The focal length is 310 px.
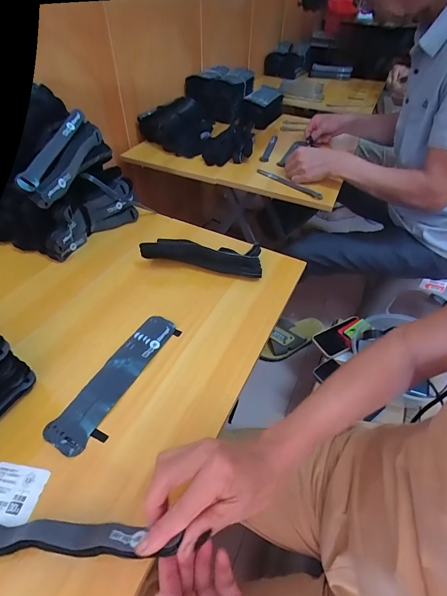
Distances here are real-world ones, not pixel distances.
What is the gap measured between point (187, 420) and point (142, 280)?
0.858 feet

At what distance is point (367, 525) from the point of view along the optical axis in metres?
0.327

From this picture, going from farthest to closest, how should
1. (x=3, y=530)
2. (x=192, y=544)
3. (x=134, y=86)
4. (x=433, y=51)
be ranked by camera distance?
1. (x=134, y=86)
2. (x=433, y=51)
3. (x=3, y=530)
4. (x=192, y=544)

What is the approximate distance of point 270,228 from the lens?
1451 mm

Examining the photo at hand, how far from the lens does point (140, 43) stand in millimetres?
877

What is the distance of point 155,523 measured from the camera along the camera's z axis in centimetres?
23.5

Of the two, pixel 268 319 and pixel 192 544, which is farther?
pixel 268 319

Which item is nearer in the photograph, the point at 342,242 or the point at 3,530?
the point at 3,530

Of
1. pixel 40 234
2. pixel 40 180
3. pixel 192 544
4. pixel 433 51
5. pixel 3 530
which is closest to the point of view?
pixel 192 544

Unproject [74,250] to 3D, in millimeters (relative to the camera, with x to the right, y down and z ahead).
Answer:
(-273, -87, 562)

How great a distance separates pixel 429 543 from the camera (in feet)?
0.839

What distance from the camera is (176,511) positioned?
0.770 ft

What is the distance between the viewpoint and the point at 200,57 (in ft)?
3.302

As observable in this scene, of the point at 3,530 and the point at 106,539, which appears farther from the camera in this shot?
the point at 3,530

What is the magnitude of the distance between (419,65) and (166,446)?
2.856 feet

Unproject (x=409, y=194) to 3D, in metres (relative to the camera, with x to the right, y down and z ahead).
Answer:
(0.395, -0.220, 0.651)

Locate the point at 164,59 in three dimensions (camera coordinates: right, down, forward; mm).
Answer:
(-179, -724, 929)

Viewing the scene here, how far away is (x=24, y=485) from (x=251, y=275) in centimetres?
39.5

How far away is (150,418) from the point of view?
0.353 meters

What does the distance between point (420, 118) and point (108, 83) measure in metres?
0.735

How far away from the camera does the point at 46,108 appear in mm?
540

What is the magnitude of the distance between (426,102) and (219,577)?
0.868 meters

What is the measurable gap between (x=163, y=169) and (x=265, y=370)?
2.139 ft
